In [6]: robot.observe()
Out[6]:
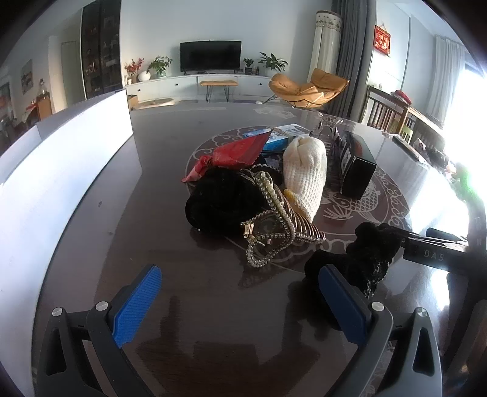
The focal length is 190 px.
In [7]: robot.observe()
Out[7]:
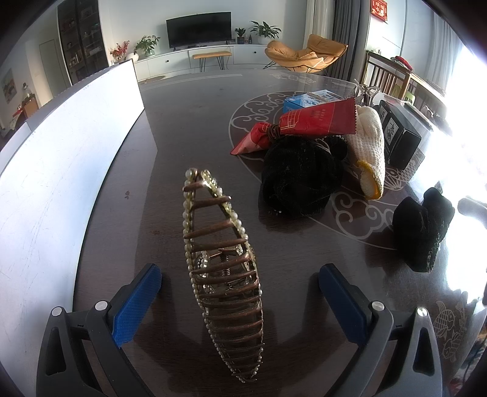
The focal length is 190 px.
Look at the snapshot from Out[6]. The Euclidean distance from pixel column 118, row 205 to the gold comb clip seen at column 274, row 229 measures 0.175 meters.
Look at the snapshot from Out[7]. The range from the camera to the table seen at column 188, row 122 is 0.228 meters.
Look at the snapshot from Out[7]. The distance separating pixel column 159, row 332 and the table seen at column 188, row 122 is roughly 0.239 meters.
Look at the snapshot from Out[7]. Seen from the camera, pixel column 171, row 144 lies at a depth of 0.198 meters.
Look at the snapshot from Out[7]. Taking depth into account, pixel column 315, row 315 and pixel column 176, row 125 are 0.259 meters apart.
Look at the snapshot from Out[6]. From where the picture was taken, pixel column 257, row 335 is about 0.109 meters away.
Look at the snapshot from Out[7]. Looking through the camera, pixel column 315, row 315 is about 0.098 meters away.
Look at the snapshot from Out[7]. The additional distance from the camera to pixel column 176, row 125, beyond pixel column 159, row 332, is 0.133 meters.
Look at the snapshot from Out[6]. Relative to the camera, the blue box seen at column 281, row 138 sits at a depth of 0.269 meters.
